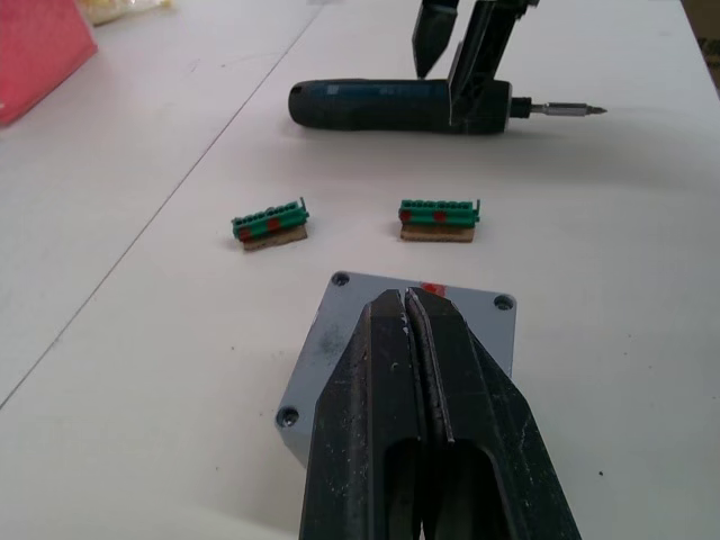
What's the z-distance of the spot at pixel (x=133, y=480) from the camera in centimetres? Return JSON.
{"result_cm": 19.4}
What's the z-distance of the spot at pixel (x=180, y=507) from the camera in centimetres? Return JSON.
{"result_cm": 18.4}
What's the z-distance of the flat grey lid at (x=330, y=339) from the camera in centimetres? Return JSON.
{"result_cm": 16.7}
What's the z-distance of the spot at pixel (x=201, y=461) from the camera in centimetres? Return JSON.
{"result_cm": 19.6}
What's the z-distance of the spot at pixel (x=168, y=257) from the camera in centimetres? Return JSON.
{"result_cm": 28.4}
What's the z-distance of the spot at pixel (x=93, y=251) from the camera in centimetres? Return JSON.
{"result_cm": 29.4}
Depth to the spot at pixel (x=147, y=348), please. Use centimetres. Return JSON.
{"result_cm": 23.9}
